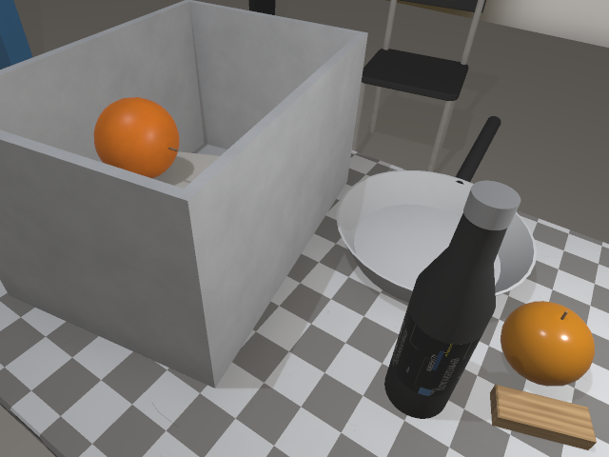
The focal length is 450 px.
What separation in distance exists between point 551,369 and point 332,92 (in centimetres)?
34.3

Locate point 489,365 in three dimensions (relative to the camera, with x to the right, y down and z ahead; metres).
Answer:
(0.188, 0.139, 0.453)

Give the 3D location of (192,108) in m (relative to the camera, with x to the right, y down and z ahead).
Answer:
(-0.172, -0.185, 0.686)

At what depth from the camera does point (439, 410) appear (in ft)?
1.329

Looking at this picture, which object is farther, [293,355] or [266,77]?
[266,77]

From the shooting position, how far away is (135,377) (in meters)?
0.422

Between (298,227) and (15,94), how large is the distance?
30.6cm

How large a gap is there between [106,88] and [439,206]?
459 mm

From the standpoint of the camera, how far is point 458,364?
0.351m

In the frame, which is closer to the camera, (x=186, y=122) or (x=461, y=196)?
(x=461, y=196)

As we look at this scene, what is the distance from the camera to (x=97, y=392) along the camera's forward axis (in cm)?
40.9

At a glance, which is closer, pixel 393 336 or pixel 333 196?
pixel 393 336

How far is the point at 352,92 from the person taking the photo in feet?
1.840

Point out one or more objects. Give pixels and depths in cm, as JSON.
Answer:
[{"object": "pan", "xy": [422, 224], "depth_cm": 61.3}, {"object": "bottle", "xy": [450, 306], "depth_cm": 31.4}, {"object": "block", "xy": [541, 417], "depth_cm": 39.4}]

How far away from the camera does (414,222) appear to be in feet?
2.019

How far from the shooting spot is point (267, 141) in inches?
14.23

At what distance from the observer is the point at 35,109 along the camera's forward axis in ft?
1.444

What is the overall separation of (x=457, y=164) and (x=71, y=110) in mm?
2112
